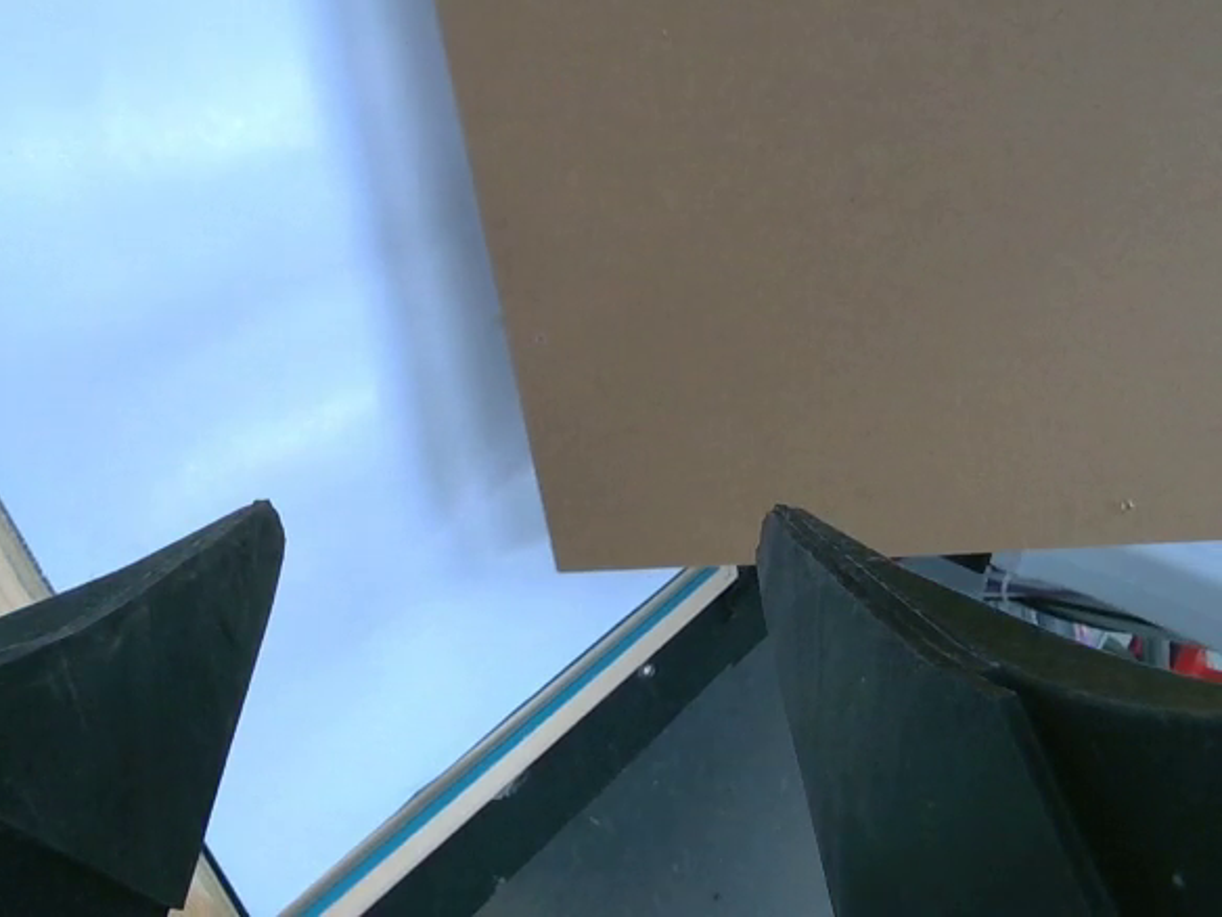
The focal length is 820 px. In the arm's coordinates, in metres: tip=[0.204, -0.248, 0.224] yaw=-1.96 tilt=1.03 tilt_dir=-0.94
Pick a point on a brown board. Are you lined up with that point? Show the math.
Brown board: at (852, 189)
Spot straight below the gripper: (178, 451)
Offset right in the picture ~ 0.150 m
Offset up in the picture ~ 0.087 m
Picture right, in the arm's axes = (cos(yaw), sin(yaw)) = (cos(-1.96), sin(-1.96)) = (-0.379, -0.925)
Picture up, in the arm's axes = (-sin(yaw), cos(yaw)) = (0.925, -0.379)
Move = offset right * picture right + offset up * picture up = 0.150 * (-0.379, -0.925) + 0.087 * (0.925, -0.379) = (0.024, -0.172) m
Target = tip + move = (0.204, -0.248) + (0.024, -0.172) = (0.228, -0.420) m
Length of the move = sqrt(0.024**2 + (-0.172)**2) = 0.174 m
Lined up (within 0.02 m)? 0.174 >= 0.02, so no
